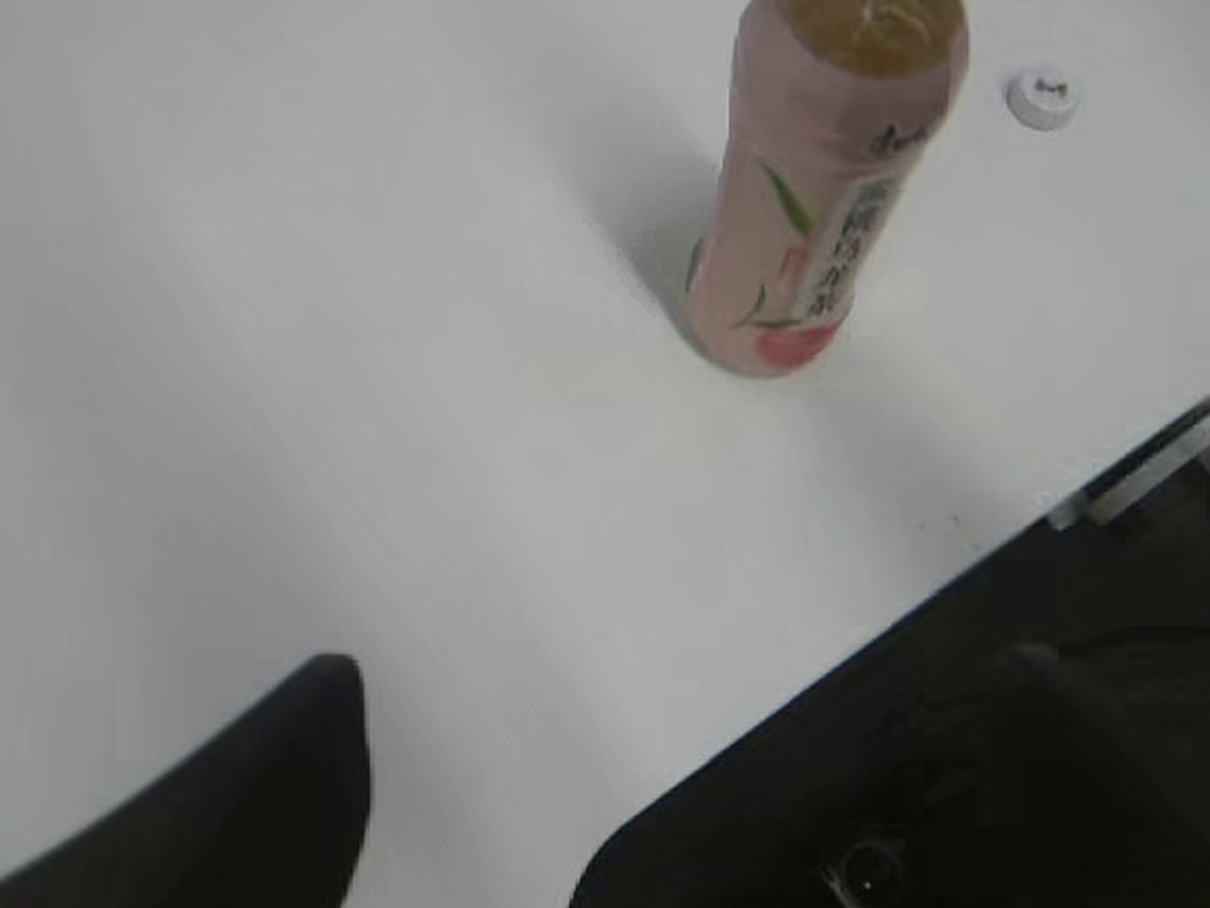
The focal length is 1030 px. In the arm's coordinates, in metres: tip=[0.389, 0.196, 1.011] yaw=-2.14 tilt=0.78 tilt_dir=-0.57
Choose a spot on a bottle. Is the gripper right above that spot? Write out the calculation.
Bottle: pixel (824, 186)
Going straight down, the gripper lands at: (664, 827)
Gap right in the picture ~ 0.043 m
Gap up in the picture ~ 0.161 m
Picture right, in the arm's axes = (cos(yaw), sin(yaw)) = (cos(-2.14), sin(-2.14)) = (-0.539, -0.842)
Picture up, in the arm's axes = (-sin(yaw), cos(yaw)) = (0.842, -0.539)
Move = gap right * picture right + gap up * picture up = 0.043 * (-0.539, -0.842) + 0.161 * (0.842, -0.539) = (0.112, -0.123) m
Target = tip + move = (0.389, 0.196) + (0.112, -0.123) = (0.501, 0.073) m
Length of the move = sqrt(0.112**2 + (-0.123)**2) = 0.166 m
Lined up (within 0.02 m)? 0.166 >= 0.02, so no
